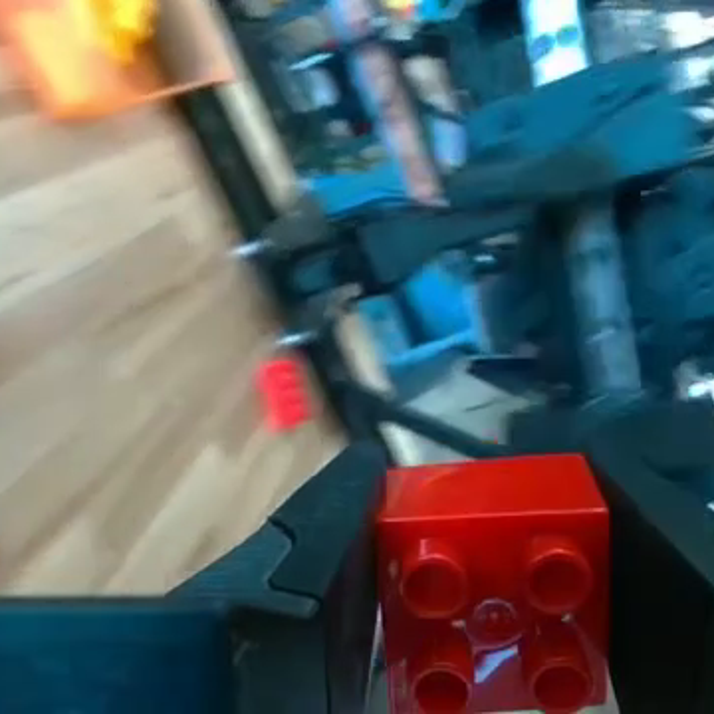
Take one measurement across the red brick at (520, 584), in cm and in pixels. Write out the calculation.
Real span ≈ 3.1 cm
Edges: (377, 584), (609, 584)
Span in the image = 609 − 377 = 232 px
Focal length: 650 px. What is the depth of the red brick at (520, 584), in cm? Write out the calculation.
Distance = focal length × real span / span in the image = 650 × 3.1 / 232 = 8.7 cm
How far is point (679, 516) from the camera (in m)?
0.077
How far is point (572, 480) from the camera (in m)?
0.092
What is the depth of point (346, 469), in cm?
9.3
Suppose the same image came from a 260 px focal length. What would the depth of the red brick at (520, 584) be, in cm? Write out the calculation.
Distance = focal length × real span / span in the image = 260 × 3.1 / 232 = 3.5 cm
